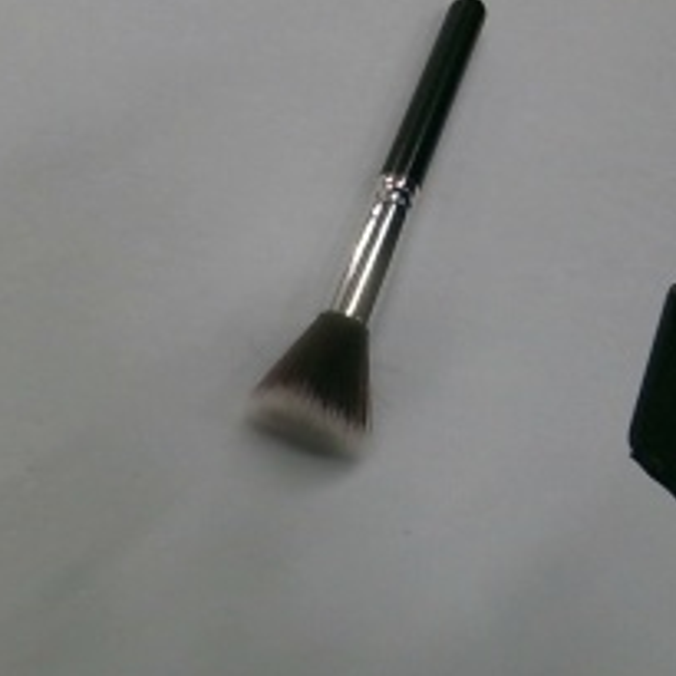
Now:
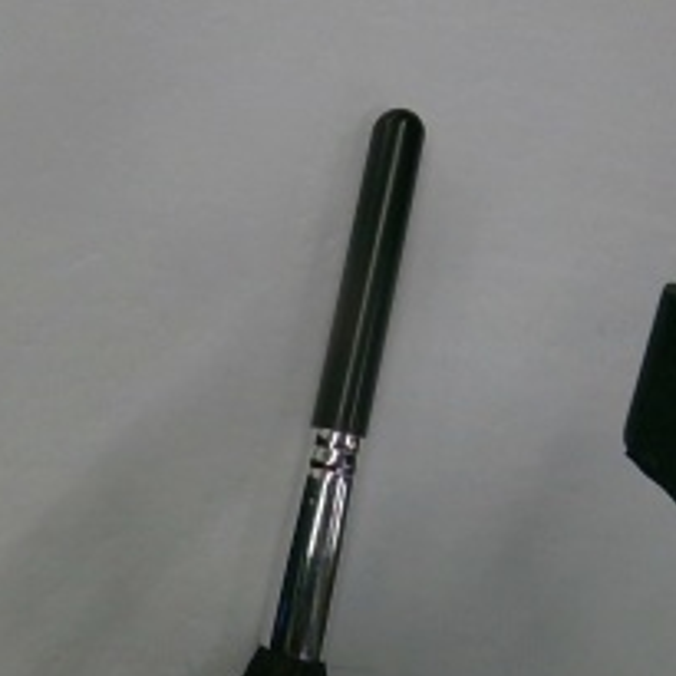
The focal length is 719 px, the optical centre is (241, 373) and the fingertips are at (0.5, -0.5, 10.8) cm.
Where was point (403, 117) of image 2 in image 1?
[472, 2]
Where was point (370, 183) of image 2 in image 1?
[439, 51]
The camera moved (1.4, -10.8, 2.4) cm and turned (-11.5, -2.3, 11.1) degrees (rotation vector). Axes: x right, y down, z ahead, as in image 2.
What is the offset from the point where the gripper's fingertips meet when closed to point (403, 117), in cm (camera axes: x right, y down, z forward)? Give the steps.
Match in image 1: (472, 2)
Lens distortion: small
With the camera's turn undone = (472, 2) rotated by (11.5, 2.3, -11.1) degrees = (437, -261)
Parallax in y = -261 - 117 = -378 px
Pixels from centre = -261 - 373 = -634 px
Depth = (focal length · move down - pixels from centre · move ahead) / parallax = (719 · (-10.8) - (-634) · 2.4) / (-378) = (-7765.2 - (-1521.6)) / (-378) = -6243.6 / (-378) = 16.5 cm
Right of the camera = (x - centre x) · depth / focal length = (403 - 241) · 16.5 / 719 = 3.7 cm
Down from the camera = (y - centre y) · depth / focal length = (117 - 373) · 16.5 / 719 = -5.9 cm
From the fingertips = (right, down, depth) - fingertips = (3.7, -5.9, 16.5) - (0.5, -0.5, 10.8) = (3.2, -5.4, 5.7) cm
Between the fingers? no
